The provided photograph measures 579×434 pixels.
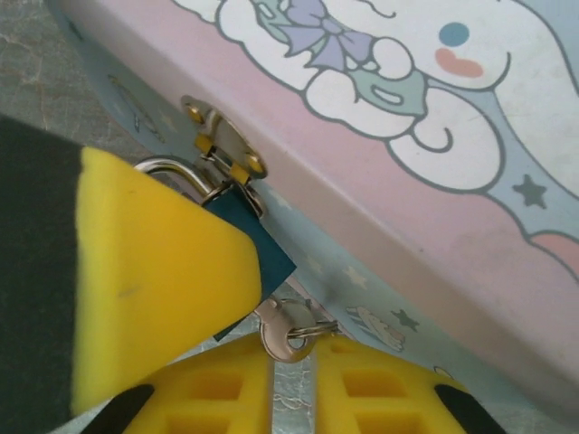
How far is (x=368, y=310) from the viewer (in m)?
0.09

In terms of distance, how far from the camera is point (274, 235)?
92 millimetres

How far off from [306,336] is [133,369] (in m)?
0.04

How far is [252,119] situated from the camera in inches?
2.41

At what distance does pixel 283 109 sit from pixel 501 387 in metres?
0.07

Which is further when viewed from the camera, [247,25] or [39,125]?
[39,125]

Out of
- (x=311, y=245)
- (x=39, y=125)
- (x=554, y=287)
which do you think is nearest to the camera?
(x=554, y=287)

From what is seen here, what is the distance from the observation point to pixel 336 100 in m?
0.06

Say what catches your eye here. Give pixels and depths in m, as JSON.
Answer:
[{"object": "key", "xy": [282, 331], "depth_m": 0.079}]

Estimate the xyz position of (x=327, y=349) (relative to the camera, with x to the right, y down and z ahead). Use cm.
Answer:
(0.8, 3.0, 7.9)

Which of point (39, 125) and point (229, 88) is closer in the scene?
point (229, 88)

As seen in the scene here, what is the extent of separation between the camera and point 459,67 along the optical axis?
0.212ft

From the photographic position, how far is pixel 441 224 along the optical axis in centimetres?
5.6

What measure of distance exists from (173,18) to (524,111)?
6.6 centimetres

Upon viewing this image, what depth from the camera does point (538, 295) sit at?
0.173ft

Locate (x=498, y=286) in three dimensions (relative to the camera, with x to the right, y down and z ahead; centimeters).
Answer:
(3.1, 1.1, 5.3)

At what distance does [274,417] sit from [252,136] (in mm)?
135

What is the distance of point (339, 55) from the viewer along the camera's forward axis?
65mm
